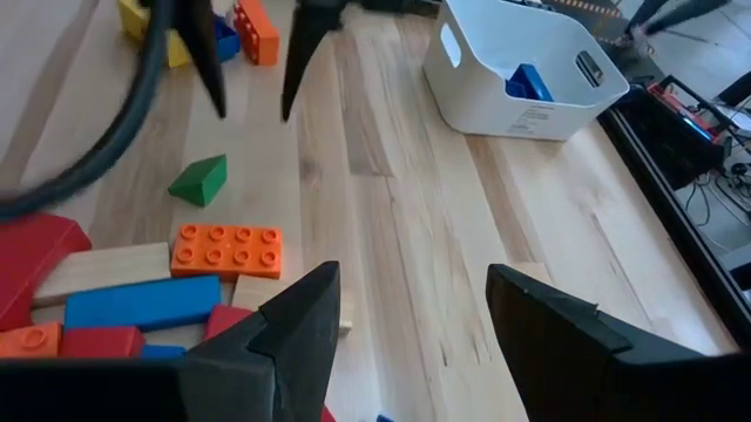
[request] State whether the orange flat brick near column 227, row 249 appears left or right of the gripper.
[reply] left
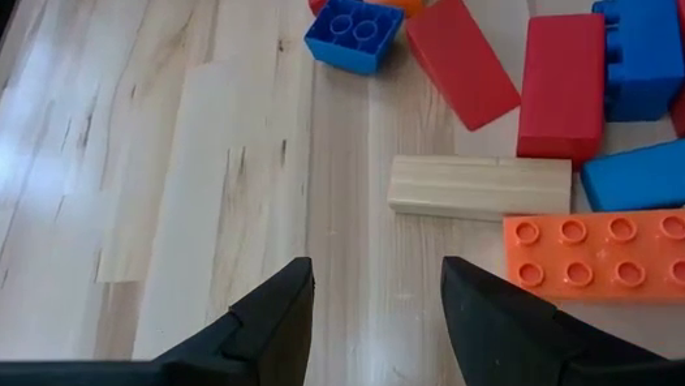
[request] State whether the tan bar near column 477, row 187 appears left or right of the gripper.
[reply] right
